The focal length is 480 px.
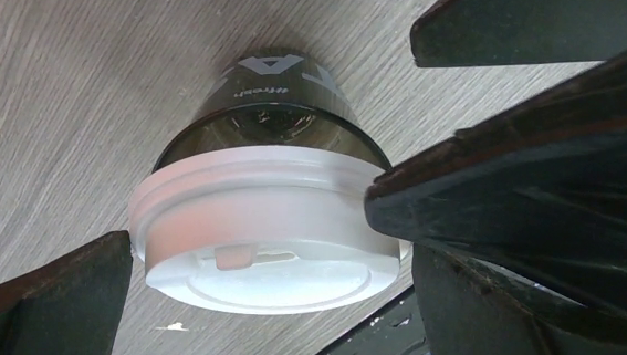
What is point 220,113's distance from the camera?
0.153 m

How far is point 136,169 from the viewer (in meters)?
0.263

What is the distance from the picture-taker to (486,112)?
10.09 inches

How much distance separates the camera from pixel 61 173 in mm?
261

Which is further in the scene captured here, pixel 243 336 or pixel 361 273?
pixel 243 336

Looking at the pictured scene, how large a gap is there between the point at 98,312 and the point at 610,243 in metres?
0.114

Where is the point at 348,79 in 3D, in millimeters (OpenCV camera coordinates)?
(17, -49, 241)

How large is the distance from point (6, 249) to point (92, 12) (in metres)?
0.173

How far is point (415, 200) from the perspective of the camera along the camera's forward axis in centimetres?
9.6

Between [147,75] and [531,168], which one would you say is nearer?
[531,168]

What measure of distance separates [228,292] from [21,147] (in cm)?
18.0

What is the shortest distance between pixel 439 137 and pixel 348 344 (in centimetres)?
17.9

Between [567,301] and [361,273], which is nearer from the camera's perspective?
[567,301]

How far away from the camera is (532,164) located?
7.7 cm

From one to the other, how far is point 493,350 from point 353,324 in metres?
0.262

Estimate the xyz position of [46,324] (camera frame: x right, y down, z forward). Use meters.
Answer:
(-0.053, 0.029, 0.091)

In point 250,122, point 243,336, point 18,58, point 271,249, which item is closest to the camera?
point 271,249

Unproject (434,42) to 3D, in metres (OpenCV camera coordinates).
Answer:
(0.034, -0.038, 0.139)

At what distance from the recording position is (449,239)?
0.103m

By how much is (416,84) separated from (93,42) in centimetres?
16.0

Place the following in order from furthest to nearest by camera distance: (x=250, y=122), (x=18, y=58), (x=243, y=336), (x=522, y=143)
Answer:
(x=243, y=336)
(x=18, y=58)
(x=250, y=122)
(x=522, y=143)

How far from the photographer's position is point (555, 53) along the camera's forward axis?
0.132m

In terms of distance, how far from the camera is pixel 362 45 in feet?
0.761
